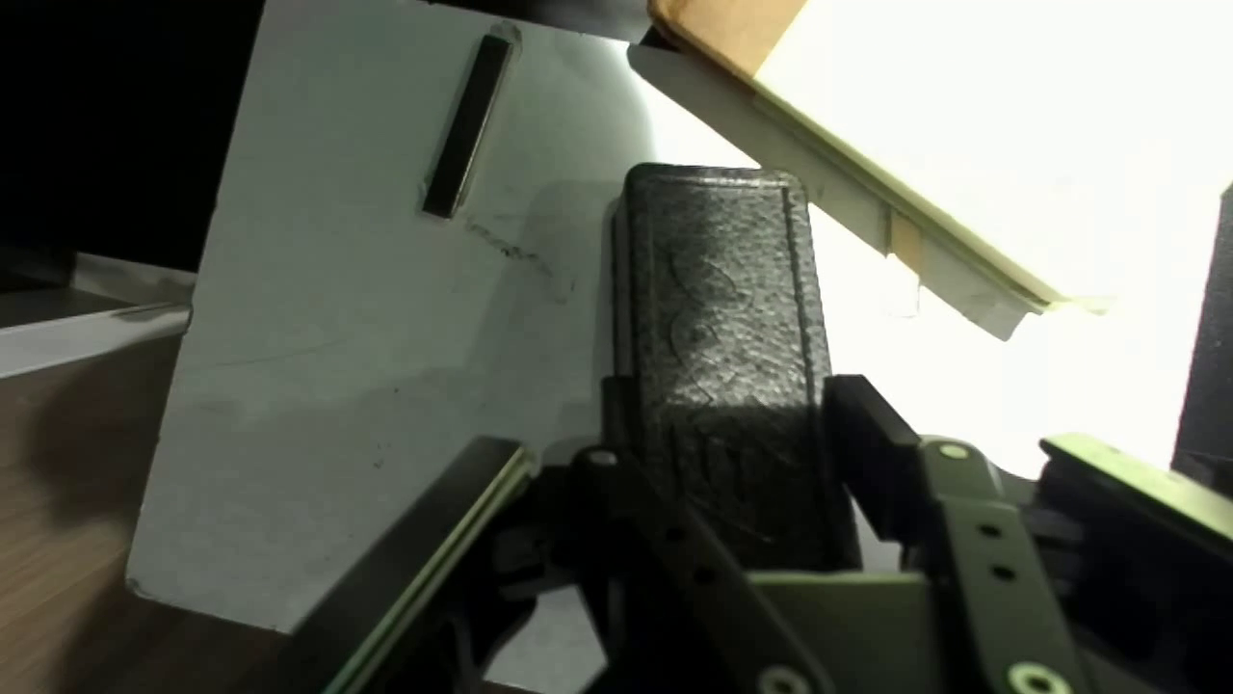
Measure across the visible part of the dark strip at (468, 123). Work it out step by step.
Real span ≈ 5.8 cm
Edges: (438, 216), (498, 36)
Span in the image = √((498 - 438)² + (216 - 36)²) = 190 px
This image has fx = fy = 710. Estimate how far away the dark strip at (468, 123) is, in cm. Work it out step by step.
Distance = focal length × real span / span in the image = 710 × 5.8 / 190 = 21.7 cm
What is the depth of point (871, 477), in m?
0.144
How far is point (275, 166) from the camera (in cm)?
22.3
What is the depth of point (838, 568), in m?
0.146
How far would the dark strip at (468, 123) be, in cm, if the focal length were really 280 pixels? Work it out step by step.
Distance = focal length × real span / span in the image = 280 × 5.8 / 190 = 8.5 cm
